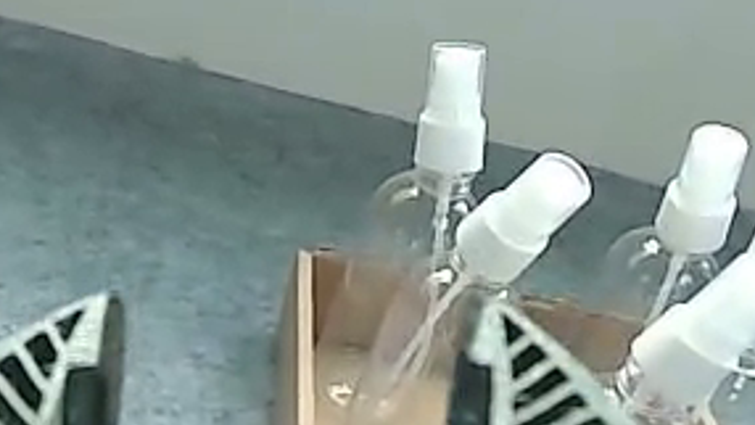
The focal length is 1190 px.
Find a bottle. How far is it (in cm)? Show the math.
Pixel: (658, 262)
Edges: (621, 318), (746, 144)
Apparent span = √((746 - 621)² + (318 - 144)²) = 214 px
Physical span ≈ 7.6 cm
Depth = focal length × physical span / apparent span = 1190 × 7.6 / 214 = 42.3 cm
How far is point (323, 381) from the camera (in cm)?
45.7
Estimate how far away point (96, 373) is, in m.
0.114
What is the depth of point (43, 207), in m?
0.510
